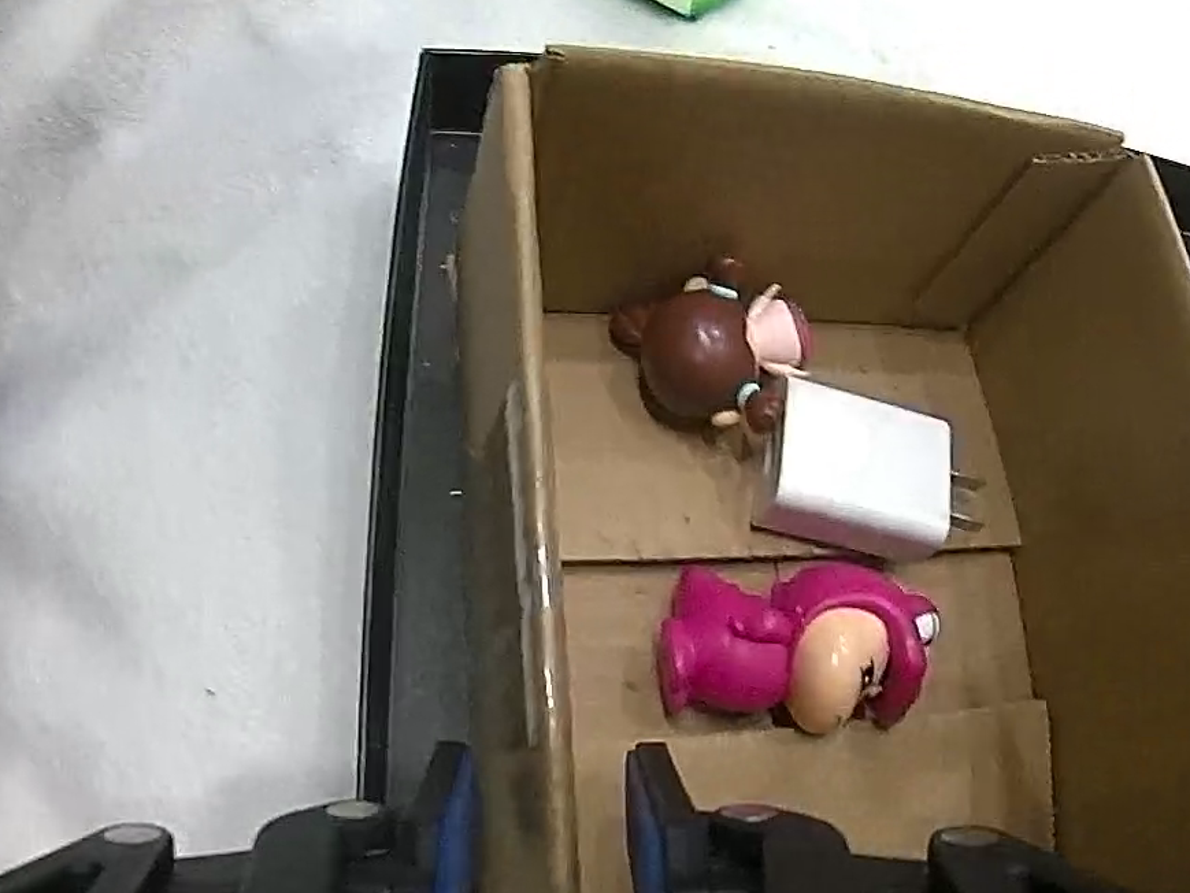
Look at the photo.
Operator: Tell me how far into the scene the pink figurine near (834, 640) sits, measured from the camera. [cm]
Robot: Roughly 21.8 cm
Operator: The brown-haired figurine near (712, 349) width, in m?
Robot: Roughly 0.045 m
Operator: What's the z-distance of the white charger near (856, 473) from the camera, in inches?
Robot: Roughly 9.3 in
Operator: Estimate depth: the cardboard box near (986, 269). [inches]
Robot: Roughly 9.9 in
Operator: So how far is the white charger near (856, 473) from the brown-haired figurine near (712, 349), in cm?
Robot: Roughly 4.5 cm
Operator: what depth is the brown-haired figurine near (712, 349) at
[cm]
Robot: Roughly 23.9 cm
